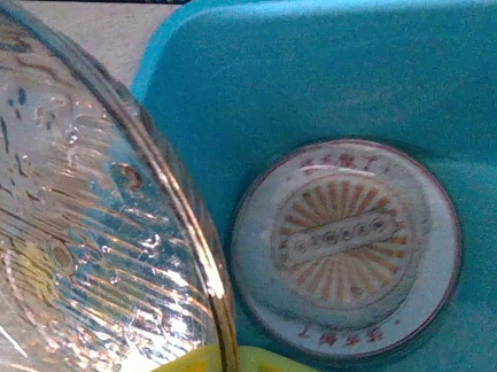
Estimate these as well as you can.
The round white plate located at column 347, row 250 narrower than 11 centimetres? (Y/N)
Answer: N
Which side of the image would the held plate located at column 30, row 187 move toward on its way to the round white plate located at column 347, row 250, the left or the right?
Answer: Right
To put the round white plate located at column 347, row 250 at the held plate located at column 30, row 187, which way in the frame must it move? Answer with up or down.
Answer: Up
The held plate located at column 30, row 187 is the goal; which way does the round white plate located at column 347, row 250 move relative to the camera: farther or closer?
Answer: Closer
